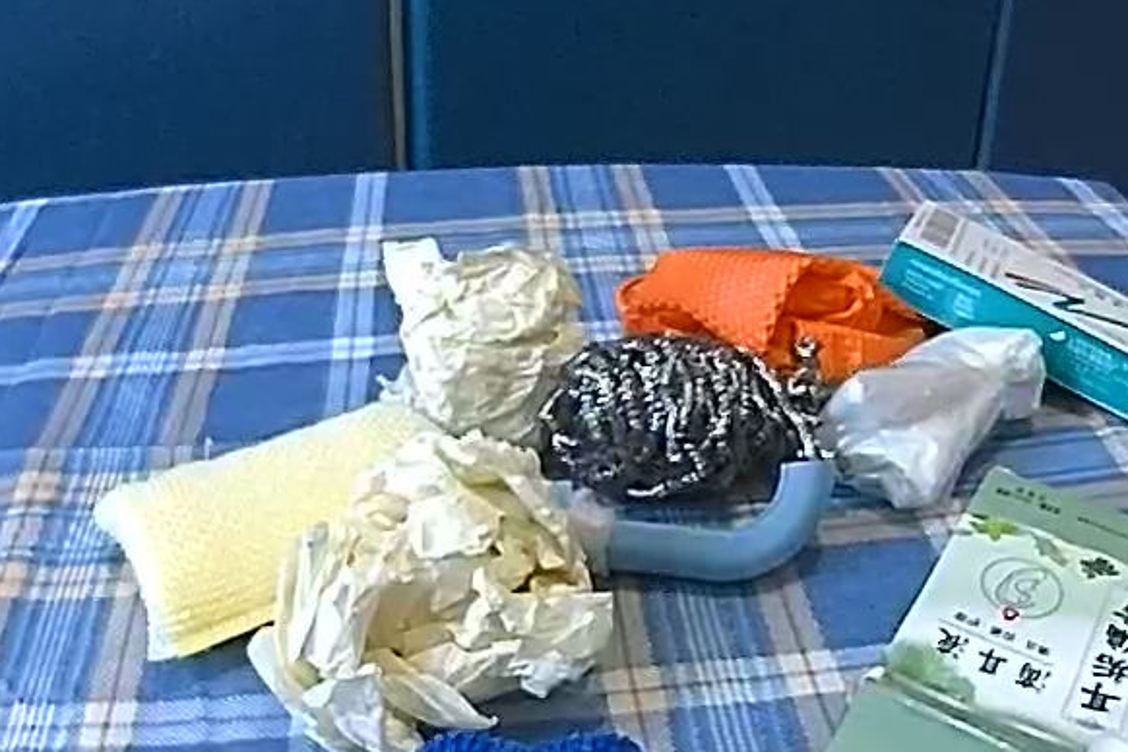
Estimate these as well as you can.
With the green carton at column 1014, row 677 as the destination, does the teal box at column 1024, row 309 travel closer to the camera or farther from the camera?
closer

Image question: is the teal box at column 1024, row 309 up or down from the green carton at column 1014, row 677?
up

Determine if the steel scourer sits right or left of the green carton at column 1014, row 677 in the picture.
left

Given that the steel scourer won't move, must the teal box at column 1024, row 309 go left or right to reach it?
left

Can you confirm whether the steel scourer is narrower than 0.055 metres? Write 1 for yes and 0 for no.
1

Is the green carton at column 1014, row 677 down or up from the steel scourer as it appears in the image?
down

